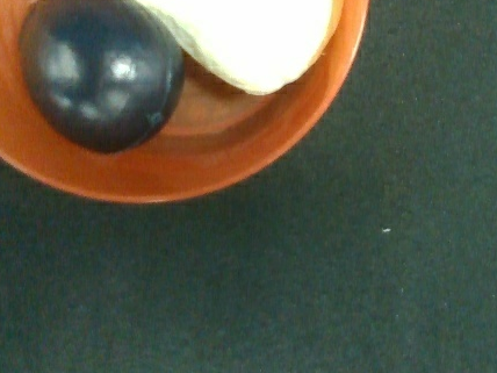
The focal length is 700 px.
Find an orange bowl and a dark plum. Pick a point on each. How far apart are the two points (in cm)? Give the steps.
Orange bowl: pixel (318, 92), depth ~ 19.2 cm
Dark plum: pixel (102, 66), depth ~ 19.0 cm
Gap across the image ~ 5.8 cm
Depth gap = 19.2 - 19.0 = 0.2 cm
Distance = sqrt(gap across the image**2 + depth gap**2) = sqrt(5.8**2 + 0.2**2) = 5.8 cm
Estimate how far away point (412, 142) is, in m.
0.228
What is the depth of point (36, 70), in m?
0.193
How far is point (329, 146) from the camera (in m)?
0.229
